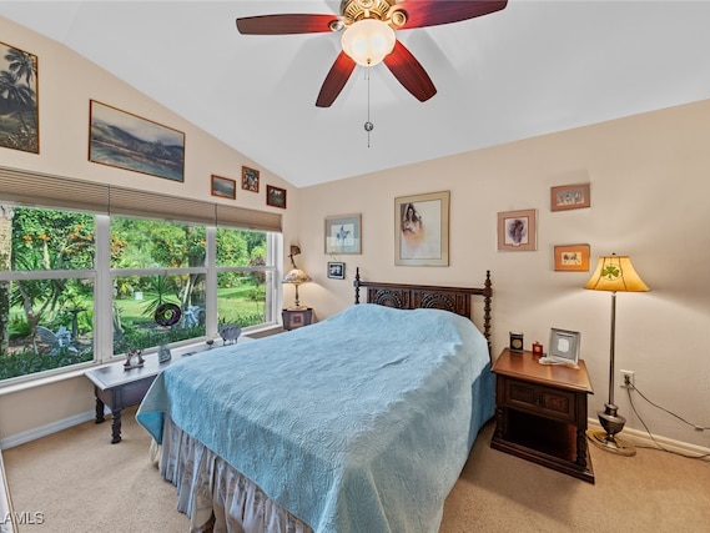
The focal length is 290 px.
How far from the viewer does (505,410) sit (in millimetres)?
2179

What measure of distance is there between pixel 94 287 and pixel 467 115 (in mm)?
3628

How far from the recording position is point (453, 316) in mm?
2672

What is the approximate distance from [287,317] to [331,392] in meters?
2.45

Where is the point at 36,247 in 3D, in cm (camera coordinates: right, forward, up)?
(-258, 240, 15)

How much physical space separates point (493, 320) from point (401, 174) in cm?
183

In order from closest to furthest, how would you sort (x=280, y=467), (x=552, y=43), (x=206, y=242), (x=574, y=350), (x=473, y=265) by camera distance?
(x=280, y=467)
(x=552, y=43)
(x=574, y=350)
(x=473, y=265)
(x=206, y=242)

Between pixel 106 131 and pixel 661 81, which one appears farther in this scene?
pixel 106 131

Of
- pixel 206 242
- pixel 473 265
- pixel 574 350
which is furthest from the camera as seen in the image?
pixel 206 242

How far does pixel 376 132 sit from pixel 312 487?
112 inches

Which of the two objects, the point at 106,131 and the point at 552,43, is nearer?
the point at 552,43

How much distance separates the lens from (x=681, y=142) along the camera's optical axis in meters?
2.07

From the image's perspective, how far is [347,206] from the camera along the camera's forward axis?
3796 mm

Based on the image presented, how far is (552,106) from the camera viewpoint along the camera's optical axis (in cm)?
227

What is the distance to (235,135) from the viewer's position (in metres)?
3.26

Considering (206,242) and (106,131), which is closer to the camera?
(106,131)

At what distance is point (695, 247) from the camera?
2039 mm

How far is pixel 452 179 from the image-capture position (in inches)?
118

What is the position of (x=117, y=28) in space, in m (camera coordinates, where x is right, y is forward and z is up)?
(-1.76, 2.20, 1.77)

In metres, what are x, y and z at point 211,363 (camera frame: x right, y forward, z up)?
(-0.90, 1.86, -0.61)

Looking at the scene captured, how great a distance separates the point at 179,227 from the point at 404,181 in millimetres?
2540

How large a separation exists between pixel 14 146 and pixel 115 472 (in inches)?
95.4

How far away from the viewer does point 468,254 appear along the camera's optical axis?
2.93m
